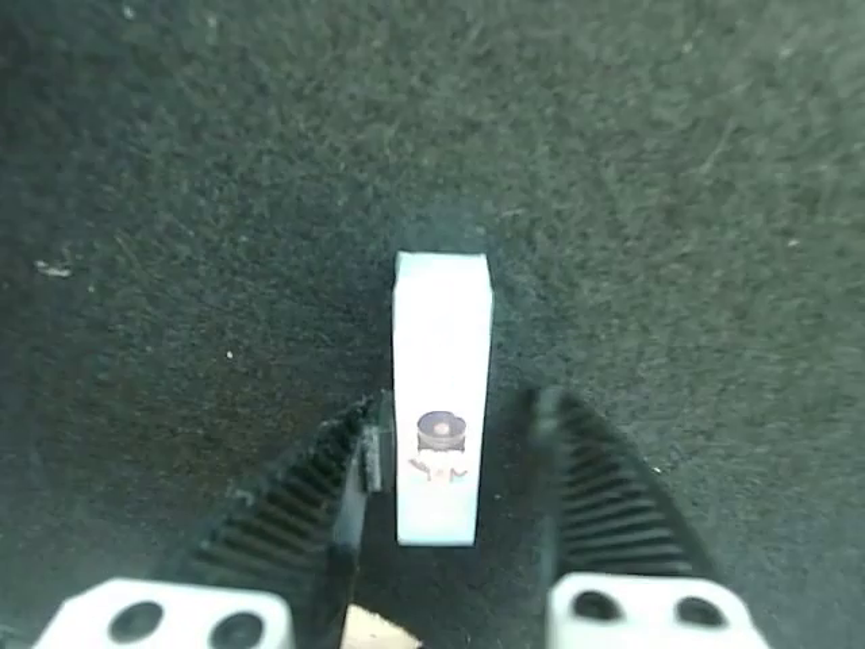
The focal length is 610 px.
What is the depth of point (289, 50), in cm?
10.1
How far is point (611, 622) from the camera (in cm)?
7.3
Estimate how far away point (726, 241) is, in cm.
11.3
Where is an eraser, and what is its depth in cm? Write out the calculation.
Location: (442, 399)
Endpoints: (393, 398), (485, 398)
Size in pixels = 485 − 393 = 92 px
Physical size ≈ 1.7 cm
Distance from the camera = focal length × physical size ÷ size in pixels = 610 × 1.7 ÷ 92 = 11.3 cm
